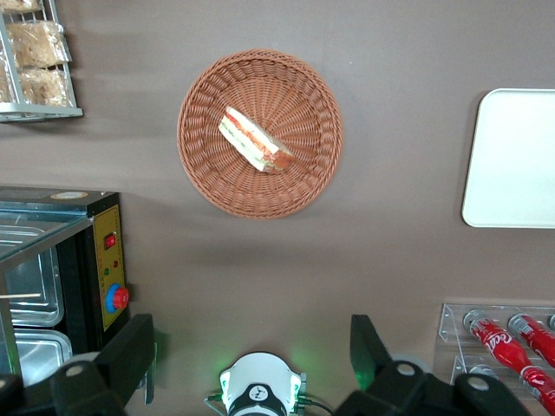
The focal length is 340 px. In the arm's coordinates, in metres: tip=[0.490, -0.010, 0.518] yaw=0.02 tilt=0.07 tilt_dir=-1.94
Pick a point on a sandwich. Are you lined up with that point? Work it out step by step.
Sandwich: at (257, 141)
Spot straight below the gripper: (278, 179)
Offset right in the picture ~ -0.033 m
Offset up in the picture ~ 0.075 m
Picture right, in the arm's axes = (cos(yaw), sin(yaw)) = (cos(0.02), sin(0.02)) = (1.000, 0.020)
Picture up, in the arm's axes = (-sin(yaw), cos(yaw)) = (-0.020, 1.000)
Move = offset right * picture right + offset up * picture up = -0.033 * (1.000, 0.020) + 0.075 * (-0.020, 1.000) = (-0.035, 0.074) m
Goal = tip + move = (0.490, -0.010) + (-0.035, 0.074) = (0.455, 0.064) m
Distance to move = sqrt((-0.035)**2 + 0.074**2) = 0.082 m
Lined up (within 0.02 m)? 0.082 >= 0.02, so no
